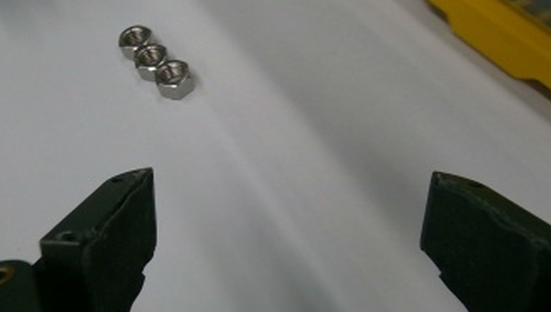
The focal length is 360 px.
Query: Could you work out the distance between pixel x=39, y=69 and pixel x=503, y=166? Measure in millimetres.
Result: They're about 286 mm apart.
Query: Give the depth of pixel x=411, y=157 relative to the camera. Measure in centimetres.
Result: It's 19.5 cm away.
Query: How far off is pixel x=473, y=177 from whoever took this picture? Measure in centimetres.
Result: Roughly 19.0 cm from the viewpoint.
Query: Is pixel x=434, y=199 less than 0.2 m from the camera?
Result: yes
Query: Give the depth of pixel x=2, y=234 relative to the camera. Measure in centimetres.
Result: I'd estimate 18.1 cm.
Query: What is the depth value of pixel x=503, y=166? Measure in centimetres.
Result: 19.2 cm, roughly.
